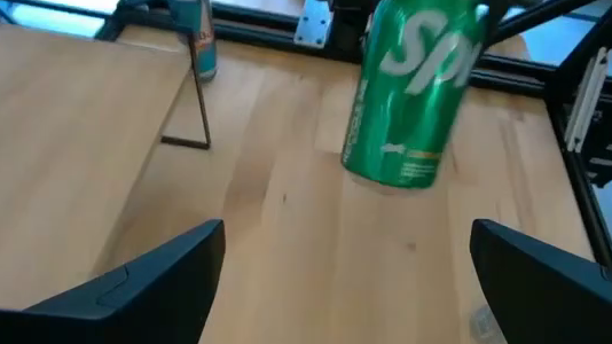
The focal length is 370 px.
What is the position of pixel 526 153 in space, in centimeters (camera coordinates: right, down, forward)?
(33.1, -2.9, 55.0)

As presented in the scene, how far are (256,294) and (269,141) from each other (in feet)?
0.68

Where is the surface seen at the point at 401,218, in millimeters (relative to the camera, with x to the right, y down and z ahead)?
(120, 58, 465)

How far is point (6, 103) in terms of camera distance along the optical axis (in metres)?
0.32

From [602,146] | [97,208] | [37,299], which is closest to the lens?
[37,299]

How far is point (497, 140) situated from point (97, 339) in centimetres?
60.2

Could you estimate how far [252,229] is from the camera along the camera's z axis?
1.430 ft

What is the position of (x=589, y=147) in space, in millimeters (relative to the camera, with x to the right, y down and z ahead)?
(527, -46, 676)

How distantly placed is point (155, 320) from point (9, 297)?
9.24 inches

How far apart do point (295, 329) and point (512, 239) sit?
0.33 meters

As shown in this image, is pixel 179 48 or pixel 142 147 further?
pixel 179 48

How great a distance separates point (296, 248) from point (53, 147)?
257 mm

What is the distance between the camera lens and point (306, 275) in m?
0.41

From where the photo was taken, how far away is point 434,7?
0.22 meters

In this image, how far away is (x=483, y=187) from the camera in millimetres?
505

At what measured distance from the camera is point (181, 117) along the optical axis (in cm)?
51.6

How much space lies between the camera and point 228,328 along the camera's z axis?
374 millimetres

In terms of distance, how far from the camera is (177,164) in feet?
1.55

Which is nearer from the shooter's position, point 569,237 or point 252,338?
point 252,338

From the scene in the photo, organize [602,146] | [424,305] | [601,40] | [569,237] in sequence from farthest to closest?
[602,146], [601,40], [569,237], [424,305]

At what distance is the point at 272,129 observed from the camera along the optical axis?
1.713 ft

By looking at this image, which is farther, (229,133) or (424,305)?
(229,133)

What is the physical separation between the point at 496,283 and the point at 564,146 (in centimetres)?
59.6
